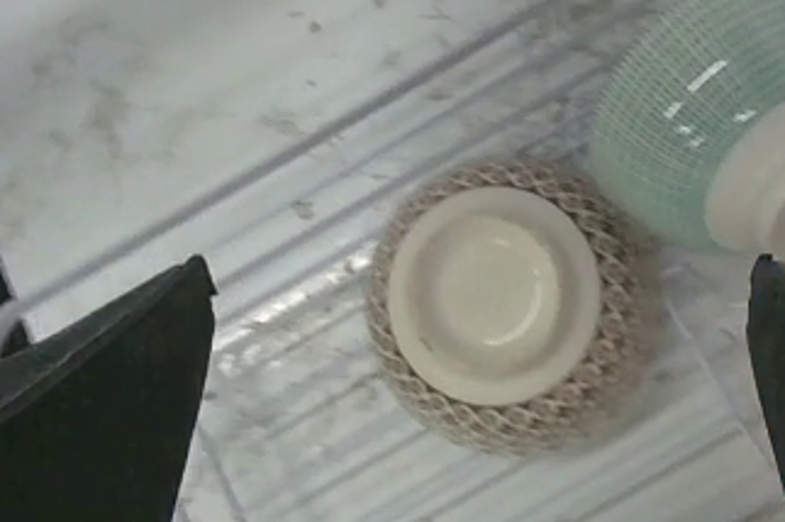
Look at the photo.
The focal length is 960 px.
how far is the brown-and-white patterned bowl near x=618, y=289 in front of gripper along the direction its pointing
(in inches)
3.8 inches
how far forward along the approach axis is the brown-patterned bowl near x=539, y=215 relative to the finger tips
(in inches)
4.5 inches
Could you tell me how far to the left or right the brown-patterned bowl near x=539, y=215 is from the fingers? (in inches)
right by 0.8 inches
Can you see if the brown-and-white patterned bowl near x=618, y=289 is left of the fingertips? (Y/N)
N
